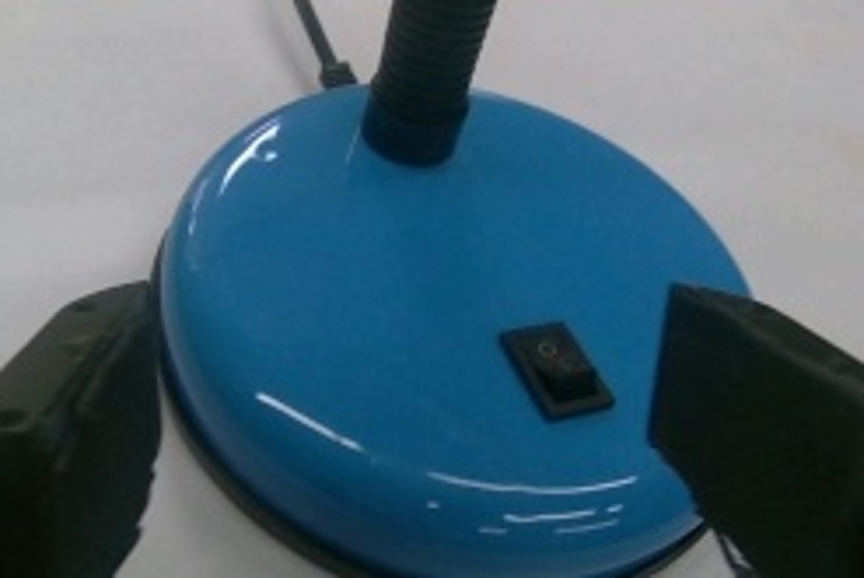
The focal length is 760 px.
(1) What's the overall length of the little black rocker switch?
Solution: 0.020 m
